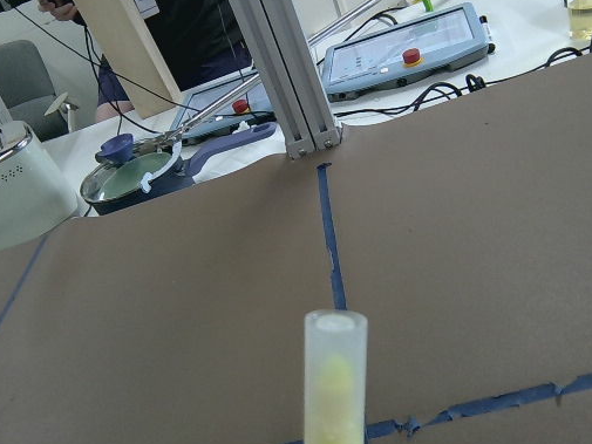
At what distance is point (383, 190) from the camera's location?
0.555 m

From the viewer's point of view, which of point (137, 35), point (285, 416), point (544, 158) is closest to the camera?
point (285, 416)

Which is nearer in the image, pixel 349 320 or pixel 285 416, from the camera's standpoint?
pixel 349 320

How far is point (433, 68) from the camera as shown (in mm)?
908

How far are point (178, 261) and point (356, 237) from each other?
0.200 metres

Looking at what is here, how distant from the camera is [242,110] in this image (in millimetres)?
1002

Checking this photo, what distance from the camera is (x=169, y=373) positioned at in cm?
46.0

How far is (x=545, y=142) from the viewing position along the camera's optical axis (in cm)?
52.4

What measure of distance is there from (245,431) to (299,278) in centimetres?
15.1

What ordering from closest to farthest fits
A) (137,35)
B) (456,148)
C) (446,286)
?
(446,286), (456,148), (137,35)

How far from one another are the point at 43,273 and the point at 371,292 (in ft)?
1.425

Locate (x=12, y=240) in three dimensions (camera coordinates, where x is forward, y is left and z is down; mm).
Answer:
(898, 474, 31)

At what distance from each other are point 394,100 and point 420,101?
0.077m

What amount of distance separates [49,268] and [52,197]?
28.6 cm

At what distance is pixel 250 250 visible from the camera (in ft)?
1.821

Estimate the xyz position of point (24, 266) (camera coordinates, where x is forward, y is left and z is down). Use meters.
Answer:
(0.702, 0.355, 0.058)

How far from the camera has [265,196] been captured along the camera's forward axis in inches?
24.60

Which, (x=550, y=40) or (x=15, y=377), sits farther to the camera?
(x=550, y=40)

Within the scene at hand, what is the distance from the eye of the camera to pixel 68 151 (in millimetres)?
1290

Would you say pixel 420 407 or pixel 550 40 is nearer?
pixel 420 407

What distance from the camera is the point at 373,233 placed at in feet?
1.669

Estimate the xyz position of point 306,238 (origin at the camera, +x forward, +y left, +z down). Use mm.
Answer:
(538, -10, 16)

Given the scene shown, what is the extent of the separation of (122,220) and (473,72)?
601mm
